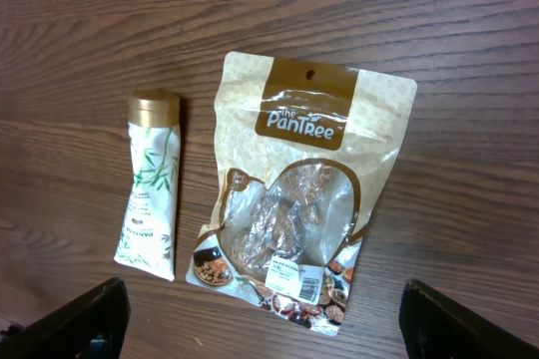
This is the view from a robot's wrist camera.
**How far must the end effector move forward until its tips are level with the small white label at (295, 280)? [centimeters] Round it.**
15cm

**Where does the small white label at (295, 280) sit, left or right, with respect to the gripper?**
right

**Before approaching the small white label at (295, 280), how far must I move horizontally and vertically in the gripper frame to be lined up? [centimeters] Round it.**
right: 3cm and down: 13cm

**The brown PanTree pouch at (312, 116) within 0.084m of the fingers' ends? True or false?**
false

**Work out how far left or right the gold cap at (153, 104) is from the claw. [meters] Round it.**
left: 0.10m

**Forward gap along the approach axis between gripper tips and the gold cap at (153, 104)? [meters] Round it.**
0.22m

